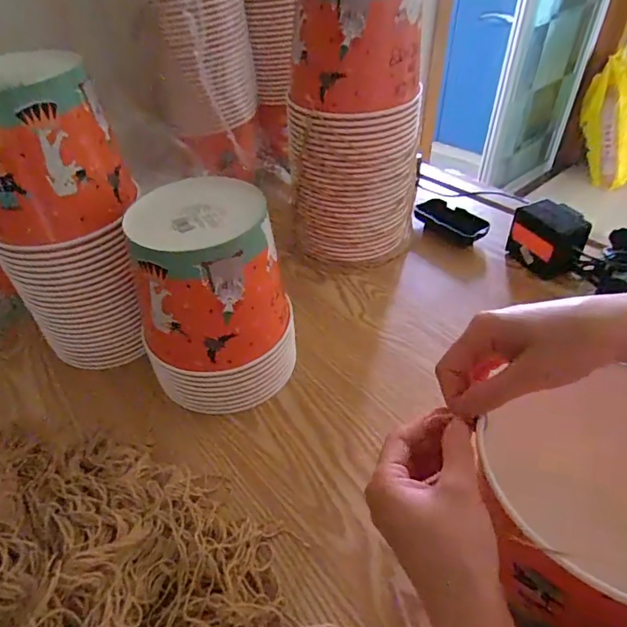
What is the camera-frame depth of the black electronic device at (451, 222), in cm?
66.4
